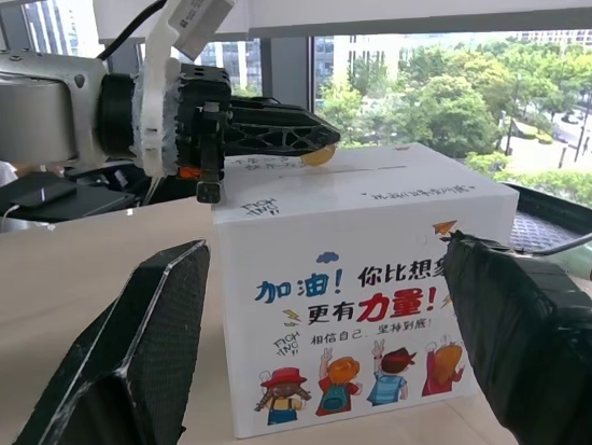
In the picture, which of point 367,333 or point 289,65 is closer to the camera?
point 367,333

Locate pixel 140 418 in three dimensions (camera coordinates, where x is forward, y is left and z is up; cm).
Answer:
(6.2, 2.3, -2.9)

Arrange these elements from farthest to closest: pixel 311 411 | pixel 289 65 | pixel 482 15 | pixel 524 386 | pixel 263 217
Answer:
pixel 289 65
pixel 482 15
pixel 311 411
pixel 263 217
pixel 524 386

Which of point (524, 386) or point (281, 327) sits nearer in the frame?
point (524, 386)

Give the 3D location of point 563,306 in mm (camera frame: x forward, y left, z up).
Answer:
(66, -41, -13)

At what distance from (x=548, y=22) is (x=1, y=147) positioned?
612 millimetres

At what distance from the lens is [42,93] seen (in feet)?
0.697

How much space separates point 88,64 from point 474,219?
22.6 centimetres

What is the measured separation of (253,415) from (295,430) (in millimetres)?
33

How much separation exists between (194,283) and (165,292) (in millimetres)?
18

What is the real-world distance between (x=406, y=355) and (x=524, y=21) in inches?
20.11

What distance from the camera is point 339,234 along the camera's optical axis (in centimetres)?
21.3

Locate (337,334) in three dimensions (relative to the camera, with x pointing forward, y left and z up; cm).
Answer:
(24.3, -2.3, -6.3)

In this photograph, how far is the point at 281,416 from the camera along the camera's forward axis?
26.6 cm

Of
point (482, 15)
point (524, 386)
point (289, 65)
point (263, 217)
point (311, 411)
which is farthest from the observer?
point (289, 65)

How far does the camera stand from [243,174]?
258 mm

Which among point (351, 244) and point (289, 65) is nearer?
point (351, 244)

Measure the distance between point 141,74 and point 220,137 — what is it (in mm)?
52

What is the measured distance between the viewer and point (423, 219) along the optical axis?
0.220m

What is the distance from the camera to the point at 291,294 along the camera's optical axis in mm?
220

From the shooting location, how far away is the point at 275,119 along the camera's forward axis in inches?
9.79

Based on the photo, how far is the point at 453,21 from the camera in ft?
2.057

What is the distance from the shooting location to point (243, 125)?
0.793 feet
